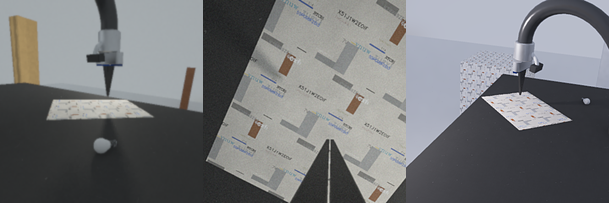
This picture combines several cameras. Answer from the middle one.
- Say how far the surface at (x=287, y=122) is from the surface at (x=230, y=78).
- The actual distance between the surface at (x=287, y=122) and the surface at (x=230, y=78) is close to 0.074 meters.
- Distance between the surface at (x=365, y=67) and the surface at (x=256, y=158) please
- The surface at (x=365, y=67) and the surface at (x=256, y=158) sit about 0.157 meters from each other.
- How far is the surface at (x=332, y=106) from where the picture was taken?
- From where the picture was taken, the surface at (x=332, y=106) is about 0.143 meters away.
